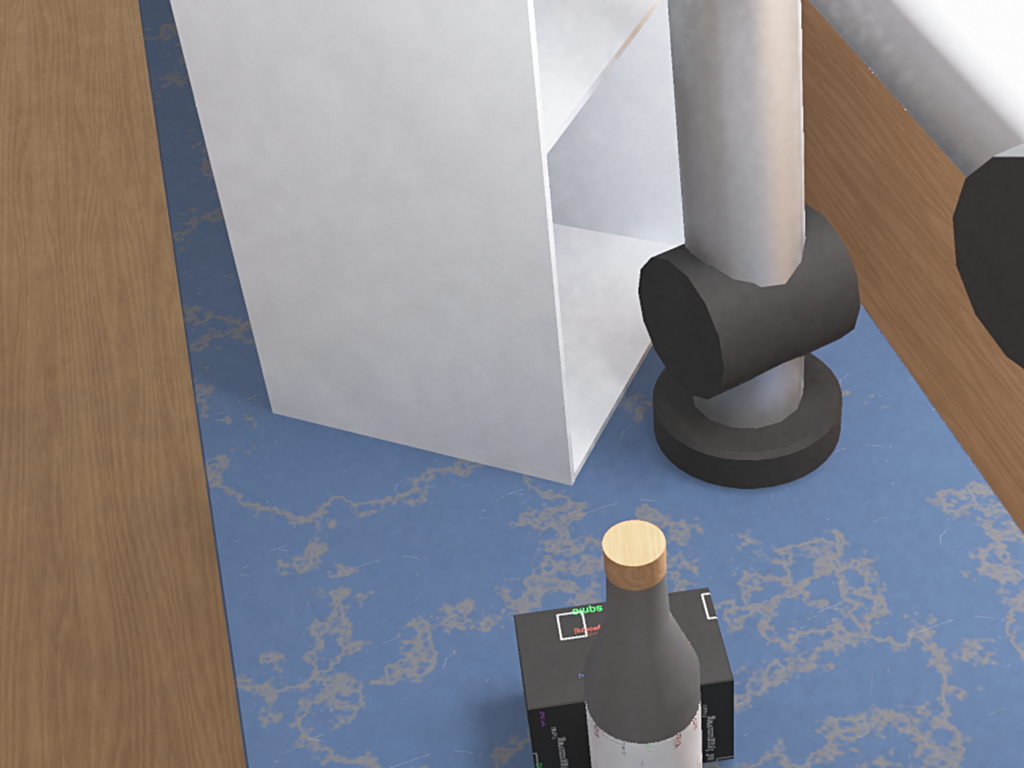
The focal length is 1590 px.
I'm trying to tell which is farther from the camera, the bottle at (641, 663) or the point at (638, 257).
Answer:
point at (638, 257)
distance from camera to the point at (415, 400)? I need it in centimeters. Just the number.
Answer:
113.7
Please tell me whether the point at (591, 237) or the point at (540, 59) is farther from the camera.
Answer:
point at (591, 237)
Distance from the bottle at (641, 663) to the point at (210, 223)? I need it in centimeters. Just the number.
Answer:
77.2
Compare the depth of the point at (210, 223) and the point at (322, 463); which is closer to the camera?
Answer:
point at (322, 463)
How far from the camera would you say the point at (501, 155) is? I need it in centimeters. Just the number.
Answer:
96.2
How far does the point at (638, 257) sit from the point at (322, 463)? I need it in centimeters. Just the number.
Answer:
32.9
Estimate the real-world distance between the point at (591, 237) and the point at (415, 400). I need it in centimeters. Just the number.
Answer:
28.2
